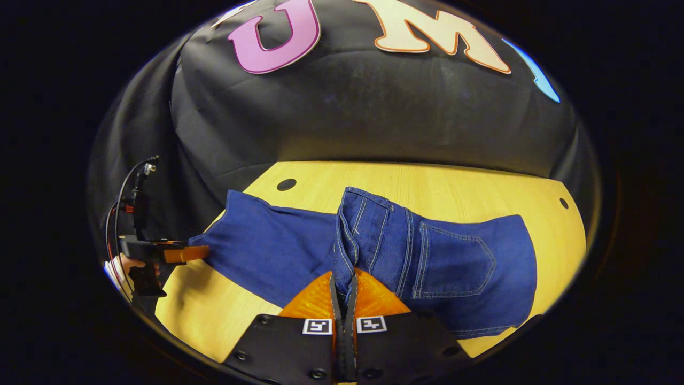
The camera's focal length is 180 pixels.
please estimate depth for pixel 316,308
3 inches
